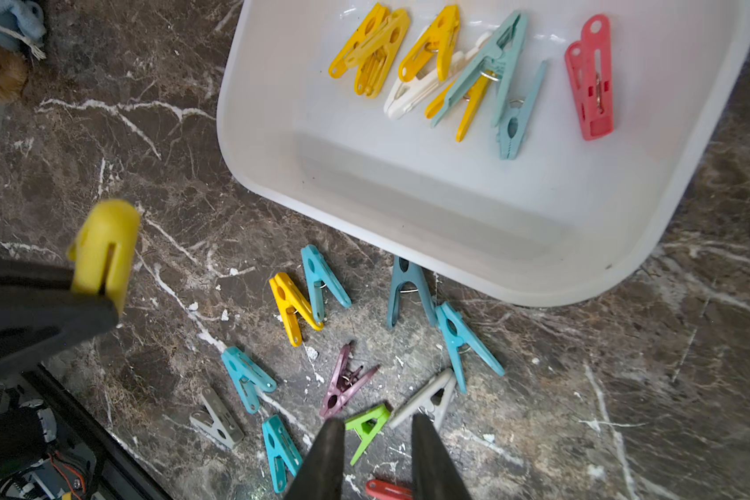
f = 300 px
Prompt: If I'm looking into the lens and want the yellow clothespin at [104, 247] moved next to the green clothespin at [365, 426], do I move it to my right or left?
Response: left

Prompt: Which way would you flick the green clothespin at [365, 426], right or left from the camera's view, to shrink its gap to the yellow clothespin at [104, 247]?
Response: left

Prompt: If this picture were rotated 90 degrees counterclockwise, which of the yellow clothespin at [104, 247] or the green clothespin at [365, 426] would be further left?
Response: the yellow clothespin

Prompt: Would a depth camera at this viewpoint give the green clothespin at [365, 426] a greater depth reading than the yellow clothespin at [104, 247]?
Response: yes

